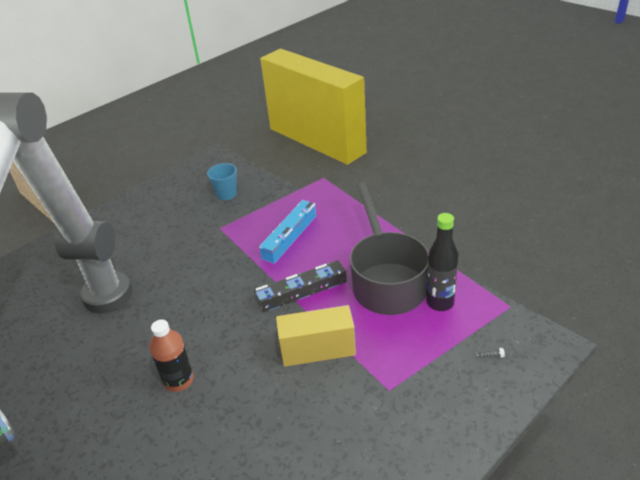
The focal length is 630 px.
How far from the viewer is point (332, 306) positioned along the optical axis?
138.9 cm

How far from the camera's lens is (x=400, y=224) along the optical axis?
8.370 ft

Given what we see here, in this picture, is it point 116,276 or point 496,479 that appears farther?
point 496,479

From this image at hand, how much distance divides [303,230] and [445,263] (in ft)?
1.480

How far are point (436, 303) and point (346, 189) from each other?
1.480 metres

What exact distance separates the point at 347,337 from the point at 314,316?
0.251 feet

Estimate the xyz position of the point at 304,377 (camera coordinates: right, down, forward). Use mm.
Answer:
(-31, 274, 1245)

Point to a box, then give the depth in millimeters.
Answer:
[288, 231], 1534 millimeters

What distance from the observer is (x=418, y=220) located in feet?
8.402

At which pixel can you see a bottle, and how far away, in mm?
(170, 357), 1178 mm

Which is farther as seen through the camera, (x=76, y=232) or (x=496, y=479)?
(x=496, y=479)

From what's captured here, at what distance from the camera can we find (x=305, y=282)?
140.0 cm

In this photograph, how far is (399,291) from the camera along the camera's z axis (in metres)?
1.309

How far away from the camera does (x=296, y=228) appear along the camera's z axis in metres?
1.564

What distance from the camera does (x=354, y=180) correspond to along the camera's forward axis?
9.238ft

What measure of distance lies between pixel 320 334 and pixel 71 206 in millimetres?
562

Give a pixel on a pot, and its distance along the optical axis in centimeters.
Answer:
[388,267], 146.7 centimeters

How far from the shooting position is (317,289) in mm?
1416

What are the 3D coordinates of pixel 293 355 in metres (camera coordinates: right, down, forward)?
(-0.052, 0.232, 1.252)

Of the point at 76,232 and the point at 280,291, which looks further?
the point at 280,291
